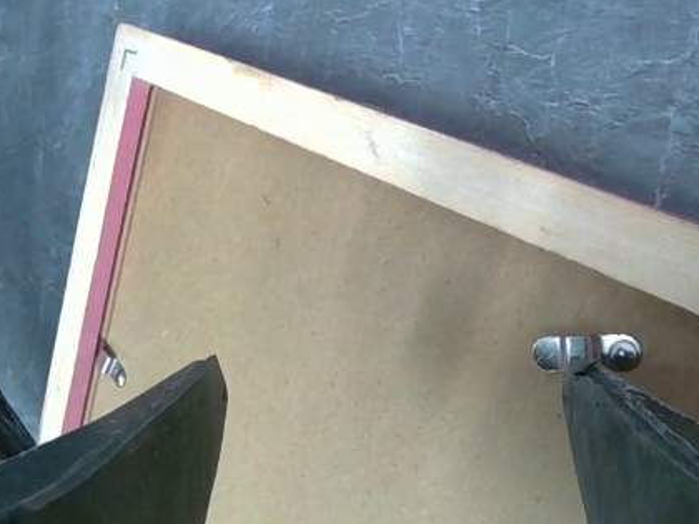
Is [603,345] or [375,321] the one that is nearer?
[603,345]

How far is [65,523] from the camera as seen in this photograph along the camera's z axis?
80 mm

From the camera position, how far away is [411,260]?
17.8 cm

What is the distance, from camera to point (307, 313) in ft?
0.661

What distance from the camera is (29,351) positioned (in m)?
0.328

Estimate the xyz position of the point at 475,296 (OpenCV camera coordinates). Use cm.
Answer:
(3.0, 0.8, 16.7)

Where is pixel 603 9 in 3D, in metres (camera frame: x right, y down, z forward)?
(0.057, -0.056, 0.158)

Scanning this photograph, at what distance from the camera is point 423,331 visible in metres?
0.177

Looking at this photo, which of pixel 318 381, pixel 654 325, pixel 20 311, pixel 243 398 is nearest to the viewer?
pixel 654 325

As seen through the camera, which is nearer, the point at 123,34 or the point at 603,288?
the point at 603,288

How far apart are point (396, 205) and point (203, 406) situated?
0.074m

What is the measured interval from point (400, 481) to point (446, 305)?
48 millimetres

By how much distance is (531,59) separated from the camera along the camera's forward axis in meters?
0.169

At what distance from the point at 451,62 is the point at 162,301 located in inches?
4.93

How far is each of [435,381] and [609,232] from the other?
2.35 inches

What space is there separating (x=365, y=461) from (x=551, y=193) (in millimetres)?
89

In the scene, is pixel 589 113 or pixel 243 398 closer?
pixel 589 113

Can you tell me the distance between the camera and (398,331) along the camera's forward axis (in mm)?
181

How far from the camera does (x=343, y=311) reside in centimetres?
19.3

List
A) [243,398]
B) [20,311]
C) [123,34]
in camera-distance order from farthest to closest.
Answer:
[20,311] → [123,34] → [243,398]

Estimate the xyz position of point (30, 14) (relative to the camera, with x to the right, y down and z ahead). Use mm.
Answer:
(-137, -107, 325)

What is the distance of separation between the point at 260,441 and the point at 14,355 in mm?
175

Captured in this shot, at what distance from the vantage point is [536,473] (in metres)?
0.158
